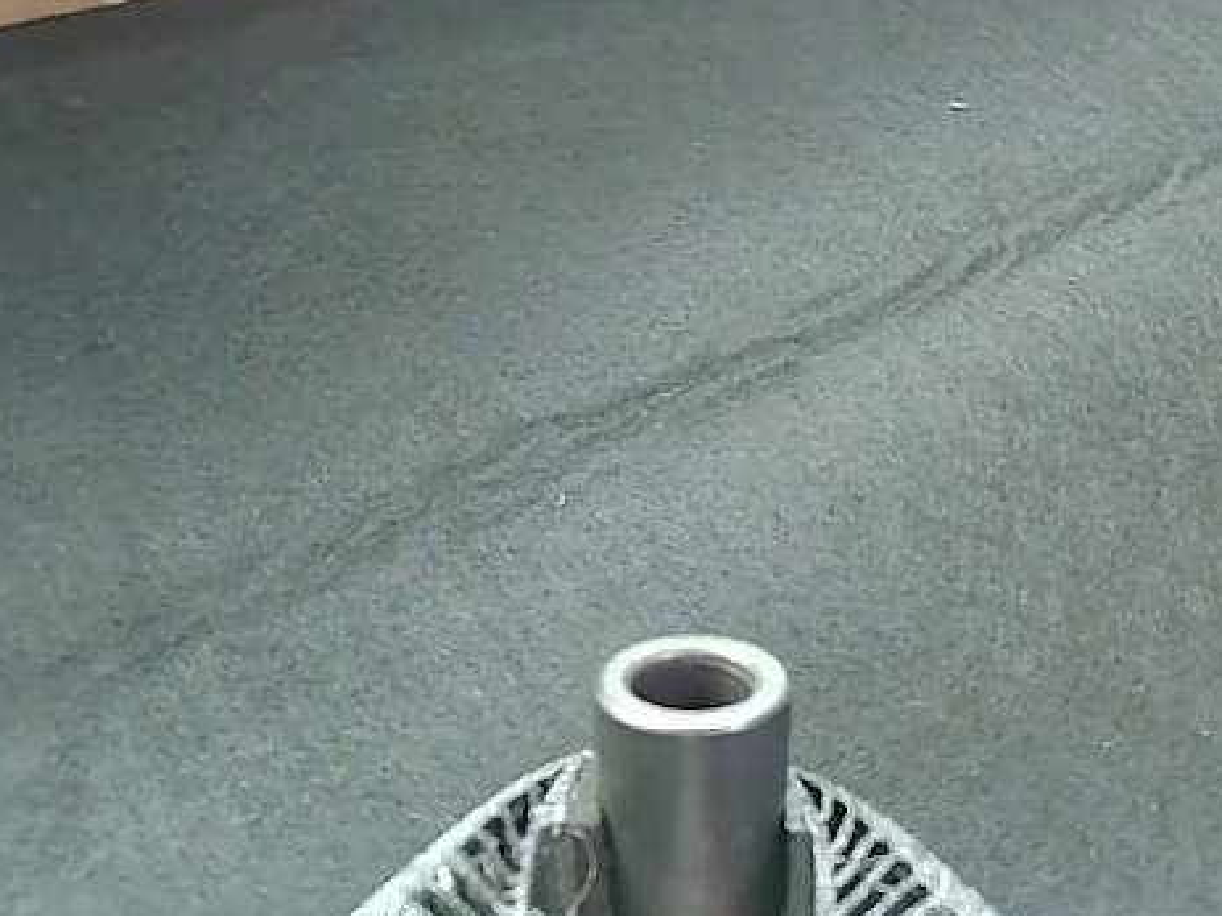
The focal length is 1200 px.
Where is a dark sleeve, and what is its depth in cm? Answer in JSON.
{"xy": [692, 864], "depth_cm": 11.8}
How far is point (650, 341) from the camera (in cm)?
27.4
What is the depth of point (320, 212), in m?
0.28
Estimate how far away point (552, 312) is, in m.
0.28
